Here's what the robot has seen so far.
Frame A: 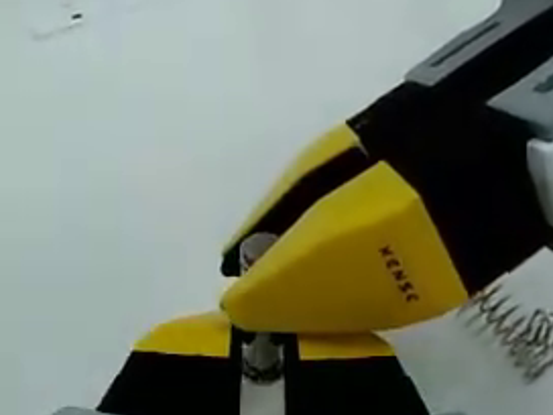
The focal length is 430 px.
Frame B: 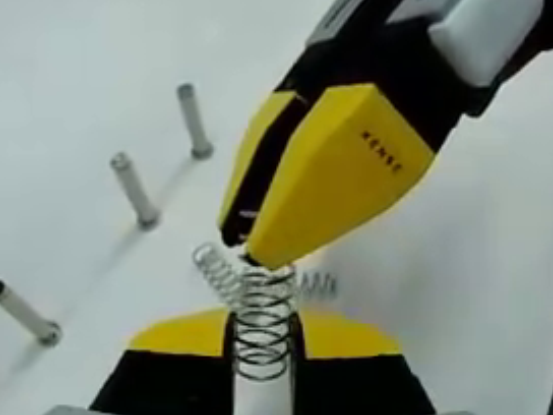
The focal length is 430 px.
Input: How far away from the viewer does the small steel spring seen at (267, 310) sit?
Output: It's roughly 4.9 inches from the lens.
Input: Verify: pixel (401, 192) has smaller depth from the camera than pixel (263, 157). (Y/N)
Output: Y
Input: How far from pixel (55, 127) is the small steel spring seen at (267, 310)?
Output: Estimated: 12.5 inches.
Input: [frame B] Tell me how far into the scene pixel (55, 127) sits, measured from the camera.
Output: I'd say 13.8 inches.
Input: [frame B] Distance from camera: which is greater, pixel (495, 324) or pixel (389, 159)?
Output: Pixel (495, 324) is further.
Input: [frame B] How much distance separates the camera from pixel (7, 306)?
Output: The depth is 7.3 inches.
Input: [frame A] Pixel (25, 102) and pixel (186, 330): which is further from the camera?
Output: Pixel (25, 102).
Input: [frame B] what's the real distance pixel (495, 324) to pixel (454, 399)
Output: Roughly 1.9 inches in a straight line.
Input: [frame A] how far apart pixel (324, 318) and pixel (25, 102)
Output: Approximately 10.1 inches.
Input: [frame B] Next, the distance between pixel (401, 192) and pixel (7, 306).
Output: It comes to 7.7 inches.
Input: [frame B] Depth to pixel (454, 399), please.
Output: The camera is 7.5 inches from pixel (454, 399).
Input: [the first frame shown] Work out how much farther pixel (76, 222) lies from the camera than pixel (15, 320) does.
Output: Approximately 1.5 inches.
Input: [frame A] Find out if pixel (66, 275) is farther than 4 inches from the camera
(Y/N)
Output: Y
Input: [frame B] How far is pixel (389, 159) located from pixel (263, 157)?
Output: About 1.5 inches, straight-line.
